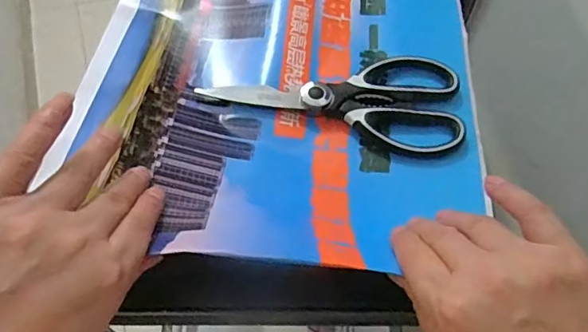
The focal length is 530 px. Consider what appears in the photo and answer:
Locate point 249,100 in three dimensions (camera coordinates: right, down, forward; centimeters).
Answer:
(-3.3, -4.9, 39.5)

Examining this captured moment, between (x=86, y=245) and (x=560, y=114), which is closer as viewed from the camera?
(x=86, y=245)

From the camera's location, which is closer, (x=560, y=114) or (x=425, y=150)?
(x=425, y=150)

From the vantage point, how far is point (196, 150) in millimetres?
364

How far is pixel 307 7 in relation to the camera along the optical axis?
1.461ft

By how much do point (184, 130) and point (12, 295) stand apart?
0.591ft

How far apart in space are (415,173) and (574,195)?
1.556ft

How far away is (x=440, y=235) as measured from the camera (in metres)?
0.291

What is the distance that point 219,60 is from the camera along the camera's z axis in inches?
16.49

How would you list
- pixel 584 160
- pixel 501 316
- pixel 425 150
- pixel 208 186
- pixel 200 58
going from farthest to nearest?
pixel 584 160
pixel 200 58
pixel 425 150
pixel 208 186
pixel 501 316

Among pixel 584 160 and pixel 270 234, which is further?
pixel 584 160

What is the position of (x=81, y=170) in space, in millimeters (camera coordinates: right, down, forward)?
(-107, 2, 265)

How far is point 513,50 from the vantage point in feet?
2.559

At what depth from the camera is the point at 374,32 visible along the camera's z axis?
1.449ft

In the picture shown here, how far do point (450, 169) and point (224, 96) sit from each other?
17.5 centimetres

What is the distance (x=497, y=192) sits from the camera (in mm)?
290

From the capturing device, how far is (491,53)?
81.2 cm

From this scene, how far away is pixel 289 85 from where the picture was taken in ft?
1.312

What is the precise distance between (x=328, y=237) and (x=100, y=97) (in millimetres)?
187

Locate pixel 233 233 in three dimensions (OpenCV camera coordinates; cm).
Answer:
(-3.5, 3.9, 30.4)

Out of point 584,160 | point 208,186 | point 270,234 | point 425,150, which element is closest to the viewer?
point 270,234

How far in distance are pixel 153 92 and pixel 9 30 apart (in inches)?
57.67

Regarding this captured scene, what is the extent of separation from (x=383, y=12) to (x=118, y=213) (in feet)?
0.953
